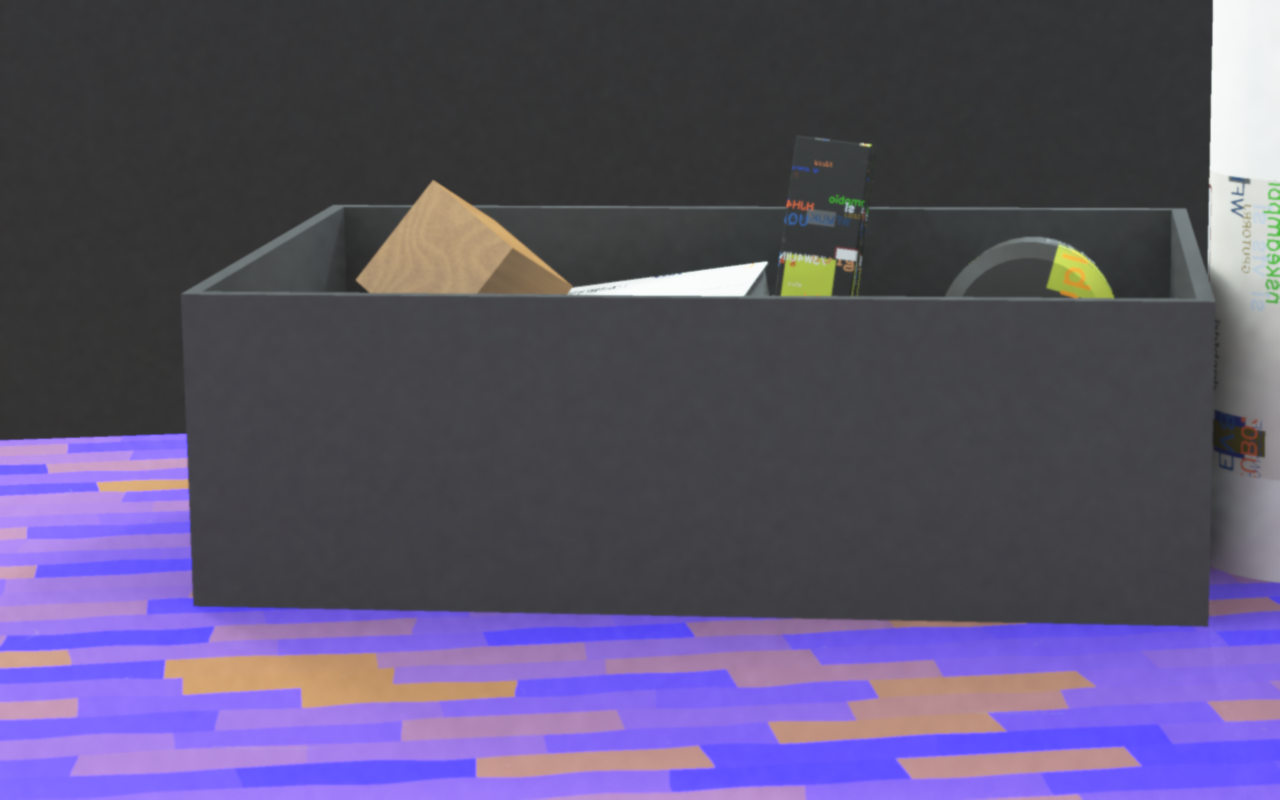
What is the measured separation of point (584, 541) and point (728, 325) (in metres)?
0.098

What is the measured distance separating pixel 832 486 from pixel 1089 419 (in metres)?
0.097

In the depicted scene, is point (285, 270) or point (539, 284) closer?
point (539, 284)

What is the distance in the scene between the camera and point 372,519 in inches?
47.44

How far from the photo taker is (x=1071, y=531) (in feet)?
3.847

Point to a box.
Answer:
(825, 218)

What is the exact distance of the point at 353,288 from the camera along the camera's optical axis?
1451 millimetres

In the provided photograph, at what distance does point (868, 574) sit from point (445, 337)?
179mm

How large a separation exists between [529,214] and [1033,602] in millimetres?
357

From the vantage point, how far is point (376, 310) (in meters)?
1.190

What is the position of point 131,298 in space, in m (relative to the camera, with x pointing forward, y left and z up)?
(1.877, 0.297, 0.059)

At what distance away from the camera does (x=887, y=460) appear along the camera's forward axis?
3.858 feet

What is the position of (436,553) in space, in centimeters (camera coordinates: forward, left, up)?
(120.4, 7.6, -5.8)

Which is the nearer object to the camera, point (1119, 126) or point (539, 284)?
point (539, 284)

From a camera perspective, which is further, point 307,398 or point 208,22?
point 208,22

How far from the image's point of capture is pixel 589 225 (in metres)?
1.432

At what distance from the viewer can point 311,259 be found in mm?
1382

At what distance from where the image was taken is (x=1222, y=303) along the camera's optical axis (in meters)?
1.239
